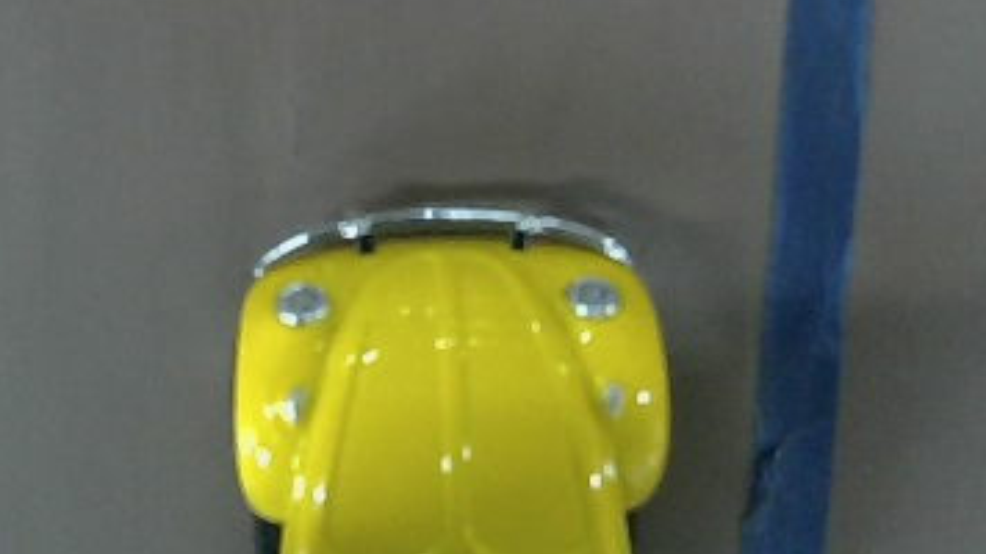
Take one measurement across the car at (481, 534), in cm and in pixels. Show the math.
Actual size ≈ 3.7 cm
Edges: (281, 534), (627, 534)
Size in the image = 627 - 281 = 346 px
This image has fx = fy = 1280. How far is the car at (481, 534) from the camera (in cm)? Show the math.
Depth = focal length · actual size / size in the image = 1280 · 3.7 / 346 = 13.7 cm
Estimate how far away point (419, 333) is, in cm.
14.3
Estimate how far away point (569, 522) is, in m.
0.135
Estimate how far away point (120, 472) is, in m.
0.162
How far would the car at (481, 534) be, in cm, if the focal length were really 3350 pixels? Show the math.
Depth = focal length · actual size / size in the image = 3350 · 3.7 / 346 = 35.8 cm
